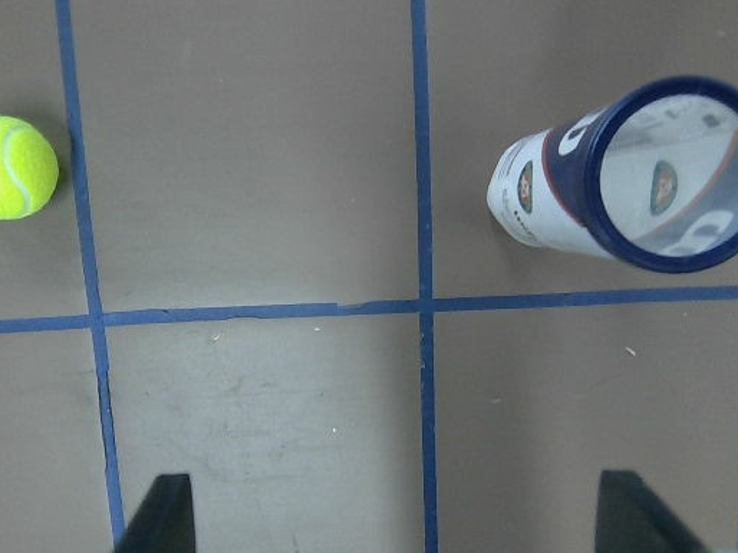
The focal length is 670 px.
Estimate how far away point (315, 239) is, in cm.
47.8
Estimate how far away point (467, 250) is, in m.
0.478
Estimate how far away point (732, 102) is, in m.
0.256
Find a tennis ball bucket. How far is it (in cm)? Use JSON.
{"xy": [661, 180], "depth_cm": 31.1}
